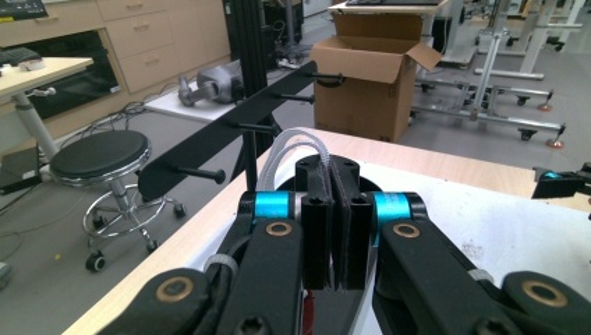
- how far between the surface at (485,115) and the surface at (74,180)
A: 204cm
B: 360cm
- A
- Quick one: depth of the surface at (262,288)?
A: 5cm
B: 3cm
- A
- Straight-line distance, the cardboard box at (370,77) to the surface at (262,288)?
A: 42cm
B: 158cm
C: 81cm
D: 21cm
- B
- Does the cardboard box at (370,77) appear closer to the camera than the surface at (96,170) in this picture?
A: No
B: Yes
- A
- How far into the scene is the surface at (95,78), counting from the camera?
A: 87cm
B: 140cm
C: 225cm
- C
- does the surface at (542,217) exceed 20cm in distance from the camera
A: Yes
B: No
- A
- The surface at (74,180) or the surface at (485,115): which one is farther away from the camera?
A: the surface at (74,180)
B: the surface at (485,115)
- B
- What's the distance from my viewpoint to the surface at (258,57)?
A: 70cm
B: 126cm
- B
